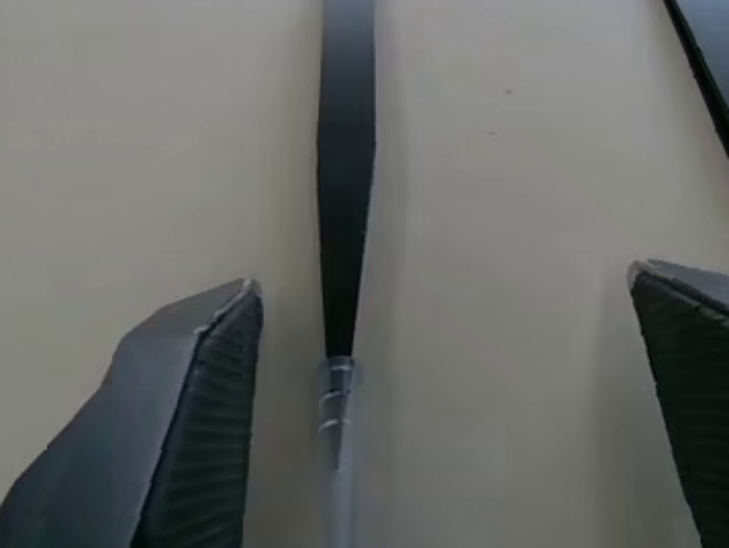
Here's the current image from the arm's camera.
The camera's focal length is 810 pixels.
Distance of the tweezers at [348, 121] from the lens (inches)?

4.8 in.

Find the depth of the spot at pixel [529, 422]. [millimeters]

99 mm.

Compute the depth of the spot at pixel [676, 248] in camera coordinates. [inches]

4.5 in.

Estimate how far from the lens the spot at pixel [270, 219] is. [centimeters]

11.5 cm.

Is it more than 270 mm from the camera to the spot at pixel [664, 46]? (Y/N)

N.

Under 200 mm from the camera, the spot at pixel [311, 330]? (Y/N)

Y.

